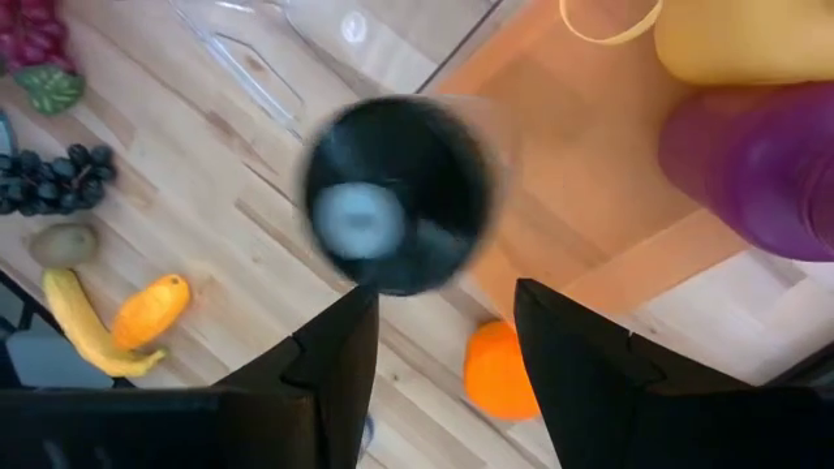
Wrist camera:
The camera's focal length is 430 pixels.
1. Which side of the cap at pixel (396, 196), left or right in the camera view, faces away from the purple bottle at pixel (748, 170)?
left
2. If the picture were mirrored vertically, on which side of the cap at pixel (396, 196) would the purple bottle at pixel (748, 170) show up, right or left?
right
